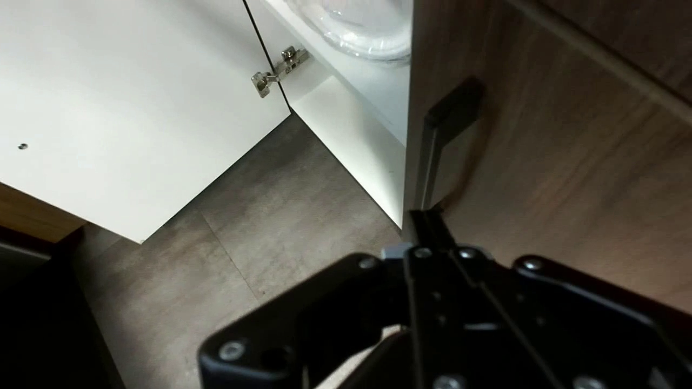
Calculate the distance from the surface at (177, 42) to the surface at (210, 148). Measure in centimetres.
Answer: 22.1 centimetres
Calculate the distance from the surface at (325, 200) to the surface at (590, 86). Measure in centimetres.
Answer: 71.3 centimetres
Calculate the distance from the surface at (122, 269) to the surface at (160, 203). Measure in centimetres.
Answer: 22.6 centimetres
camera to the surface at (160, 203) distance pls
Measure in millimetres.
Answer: 727 millimetres
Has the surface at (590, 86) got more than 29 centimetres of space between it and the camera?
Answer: no
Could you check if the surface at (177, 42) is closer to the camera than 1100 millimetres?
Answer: yes
